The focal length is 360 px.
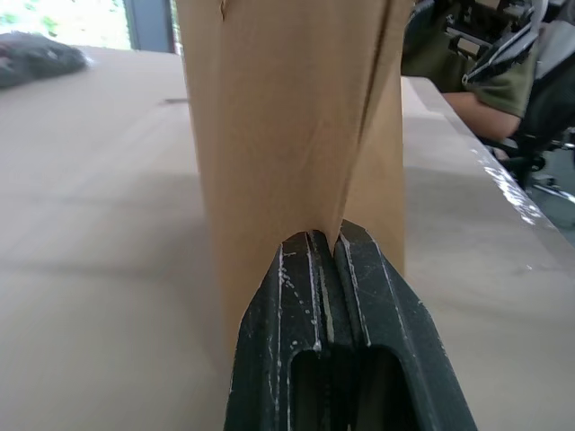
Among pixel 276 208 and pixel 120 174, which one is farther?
pixel 120 174

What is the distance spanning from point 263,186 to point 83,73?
1.885ft

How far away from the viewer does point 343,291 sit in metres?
0.066

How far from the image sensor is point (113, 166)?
0.310 metres

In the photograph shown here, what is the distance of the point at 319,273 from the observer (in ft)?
0.226

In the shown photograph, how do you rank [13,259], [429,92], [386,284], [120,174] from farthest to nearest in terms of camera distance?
[429,92] > [120,174] > [13,259] > [386,284]

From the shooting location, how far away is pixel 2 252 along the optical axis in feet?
0.697

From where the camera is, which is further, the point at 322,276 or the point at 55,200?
the point at 55,200

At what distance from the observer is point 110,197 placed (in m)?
0.269

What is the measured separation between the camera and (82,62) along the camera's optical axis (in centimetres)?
55.2

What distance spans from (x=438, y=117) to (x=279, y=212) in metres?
0.453

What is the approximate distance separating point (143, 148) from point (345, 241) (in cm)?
31.7

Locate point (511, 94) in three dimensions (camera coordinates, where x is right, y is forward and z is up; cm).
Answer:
(52.2, 81.8, 28.5)

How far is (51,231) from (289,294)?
0.756ft

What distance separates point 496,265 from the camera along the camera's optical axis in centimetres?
23.6

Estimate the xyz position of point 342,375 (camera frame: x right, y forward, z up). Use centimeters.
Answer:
(0.9, 5.9, -2.7)

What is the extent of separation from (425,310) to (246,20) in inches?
3.61

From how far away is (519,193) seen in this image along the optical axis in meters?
0.323

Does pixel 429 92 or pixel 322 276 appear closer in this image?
pixel 322 276

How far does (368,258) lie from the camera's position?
7.0 cm

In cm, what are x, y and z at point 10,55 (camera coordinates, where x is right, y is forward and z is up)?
(-36.1, 45.5, 21.0)

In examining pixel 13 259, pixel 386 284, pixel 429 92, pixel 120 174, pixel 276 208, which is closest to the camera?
pixel 386 284

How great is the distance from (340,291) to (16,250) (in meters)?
0.232
